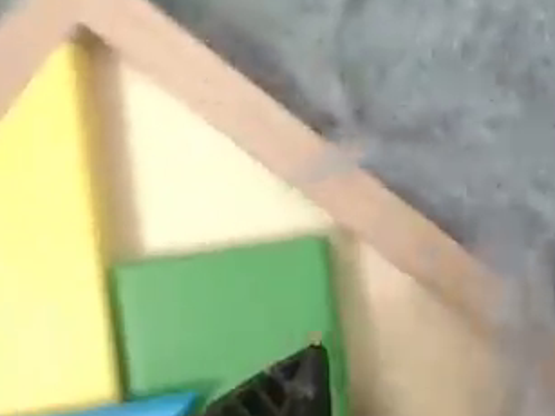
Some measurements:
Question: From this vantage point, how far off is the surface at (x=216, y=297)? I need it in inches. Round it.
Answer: 5

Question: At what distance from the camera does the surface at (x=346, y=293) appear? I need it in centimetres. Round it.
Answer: 15

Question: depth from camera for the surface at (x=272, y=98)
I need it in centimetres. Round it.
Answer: 15

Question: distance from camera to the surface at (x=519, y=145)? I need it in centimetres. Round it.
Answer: 14

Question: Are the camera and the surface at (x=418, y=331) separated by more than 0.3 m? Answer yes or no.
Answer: no

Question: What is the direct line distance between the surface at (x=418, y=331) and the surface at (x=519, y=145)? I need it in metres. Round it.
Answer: 0.04

